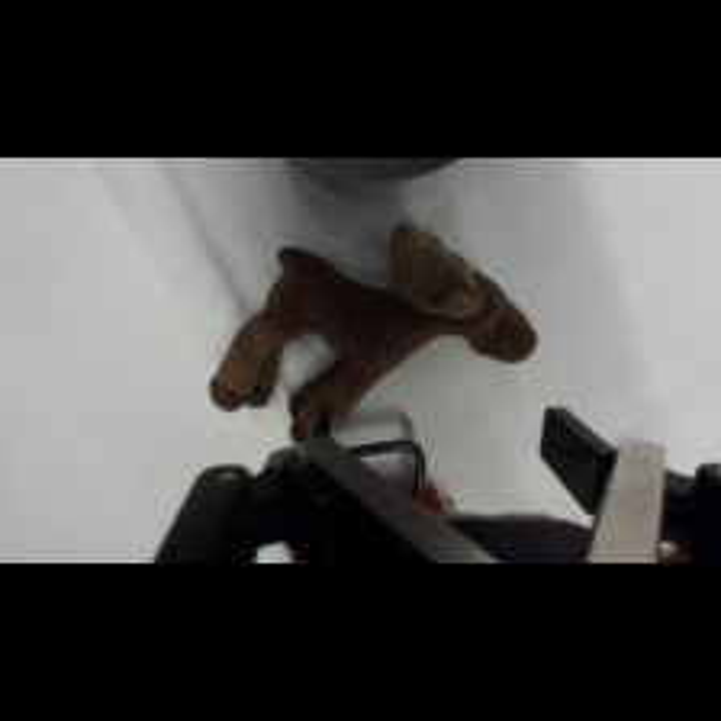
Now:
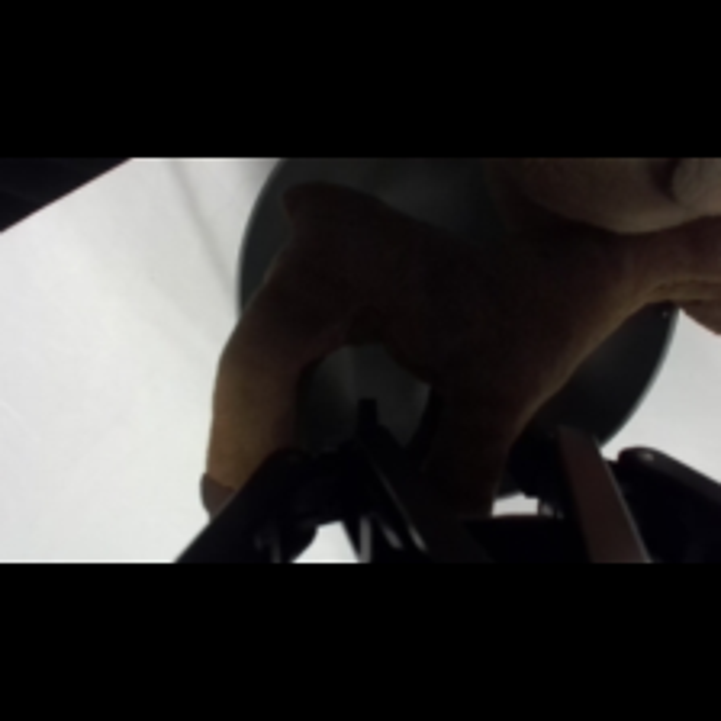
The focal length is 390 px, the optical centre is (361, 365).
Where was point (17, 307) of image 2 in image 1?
out of view
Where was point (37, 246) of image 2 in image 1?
out of view
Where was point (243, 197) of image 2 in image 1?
out of view
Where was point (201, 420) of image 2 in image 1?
[188, 191]
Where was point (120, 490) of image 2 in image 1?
[123, 267]
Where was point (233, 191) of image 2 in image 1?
out of view
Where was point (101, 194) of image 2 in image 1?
out of view
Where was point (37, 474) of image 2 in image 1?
[44, 260]
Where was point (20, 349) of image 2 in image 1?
out of view
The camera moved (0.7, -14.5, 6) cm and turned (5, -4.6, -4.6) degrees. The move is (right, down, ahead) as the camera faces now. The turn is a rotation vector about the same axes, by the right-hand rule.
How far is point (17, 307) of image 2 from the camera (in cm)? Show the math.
Match in image 1: out of view, so can't triangulate
Estimated depth ≈ 24.2 cm
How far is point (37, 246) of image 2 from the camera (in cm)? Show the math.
Match in image 1: out of view, so can't triangulate
Estimated depth ≈ 23.4 cm
